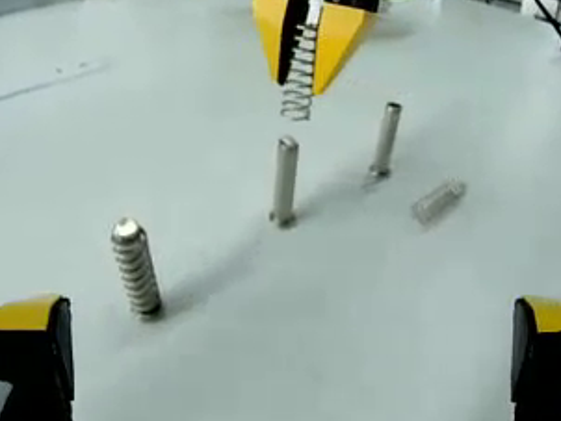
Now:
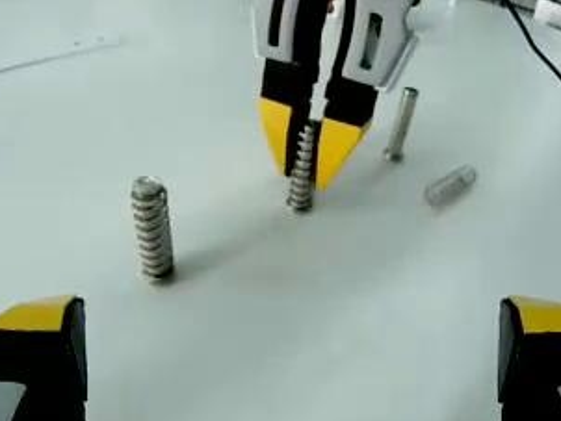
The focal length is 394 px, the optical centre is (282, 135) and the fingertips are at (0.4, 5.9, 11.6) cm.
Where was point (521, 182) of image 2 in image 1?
[513, 186]
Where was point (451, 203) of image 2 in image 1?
[441, 216]
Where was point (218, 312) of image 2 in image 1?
[210, 343]
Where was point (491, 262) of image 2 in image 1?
[486, 269]
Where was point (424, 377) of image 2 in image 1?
[420, 394]
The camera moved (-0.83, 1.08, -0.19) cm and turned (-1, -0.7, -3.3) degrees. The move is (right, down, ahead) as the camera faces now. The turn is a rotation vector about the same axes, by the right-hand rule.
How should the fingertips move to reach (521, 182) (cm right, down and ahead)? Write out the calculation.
In image 1: (513, 186)
Lens distortion: too large to triangulate
Estimated depth ≈ 29.3 cm
Right of the camera ≈ 20.5 cm
Down from the camera ≈ 4.1 cm
From the fingertips = (right, down, depth) − fingertips = (20.5, 4.1, 29.3) − (0.4, 5.9, 11.6) = (20.1, -1.8, 17.7) cm
Between the fingers? no
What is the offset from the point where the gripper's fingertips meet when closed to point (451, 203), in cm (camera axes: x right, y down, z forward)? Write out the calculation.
In image 1: (441, 216)
Lens distortion: too large to triangulate
Estimated depth ≈ 25.9 cm
Right of the camera ≈ 12.0 cm
Down from the camera ≈ 4.9 cm
From the fingertips = (right, down, depth) − fingertips = (12.0, 4.9, 25.9) − (0.4, 5.9, 11.6) = (11.6, -1.0, 14.3) cm
Between the fingers? no
